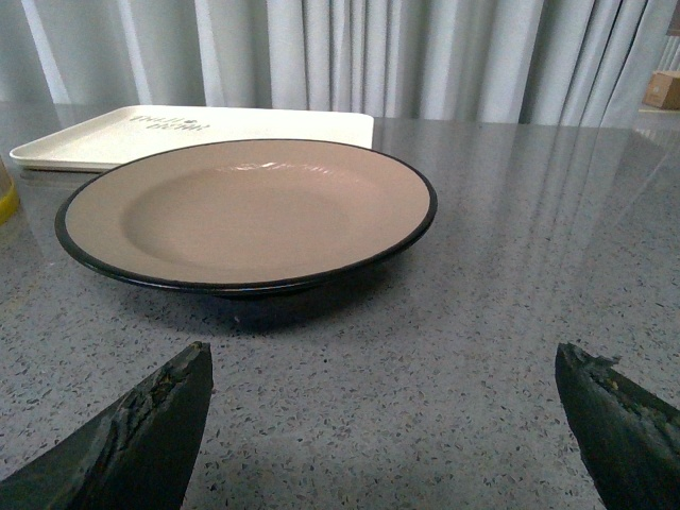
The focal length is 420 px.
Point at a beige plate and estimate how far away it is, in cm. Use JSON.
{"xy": [250, 207], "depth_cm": 31.0}
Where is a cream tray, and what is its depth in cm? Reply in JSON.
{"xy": [159, 132], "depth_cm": 58.2}
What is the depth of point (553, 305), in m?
0.25
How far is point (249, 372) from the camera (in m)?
0.20
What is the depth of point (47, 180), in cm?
41.6
